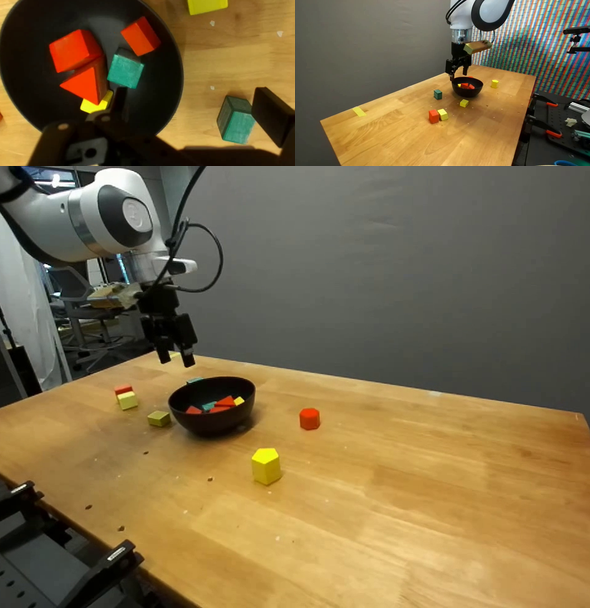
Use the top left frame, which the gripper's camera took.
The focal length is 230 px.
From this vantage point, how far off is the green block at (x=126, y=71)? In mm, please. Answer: The green block at (x=126, y=71) lies at roughly 247 mm from the camera.
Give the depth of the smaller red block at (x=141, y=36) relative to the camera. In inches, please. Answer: The z-distance from the camera to the smaller red block at (x=141, y=36) is 8.9 in.
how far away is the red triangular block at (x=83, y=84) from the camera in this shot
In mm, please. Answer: The range from the camera to the red triangular block at (x=83, y=84) is 244 mm.
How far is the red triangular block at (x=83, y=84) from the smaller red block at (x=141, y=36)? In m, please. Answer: Measured in 3D, the distance from the red triangular block at (x=83, y=84) to the smaller red block at (x=141, y=36) is 0.079 m.
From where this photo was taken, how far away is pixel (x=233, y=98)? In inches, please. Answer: In this image, the depth of pixel (x=233, y=98) is roughly 10.9 in.
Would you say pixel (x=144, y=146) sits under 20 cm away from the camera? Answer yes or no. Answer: yes
